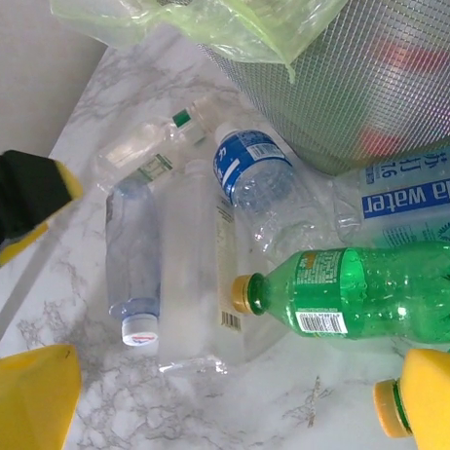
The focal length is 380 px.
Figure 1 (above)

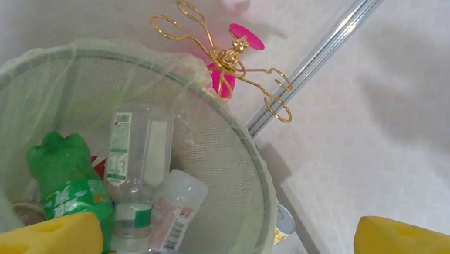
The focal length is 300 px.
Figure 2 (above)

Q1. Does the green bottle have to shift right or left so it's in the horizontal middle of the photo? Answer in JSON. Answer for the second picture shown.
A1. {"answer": "right"}

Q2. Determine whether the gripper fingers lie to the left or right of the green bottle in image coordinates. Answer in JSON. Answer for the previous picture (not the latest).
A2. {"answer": "left"}

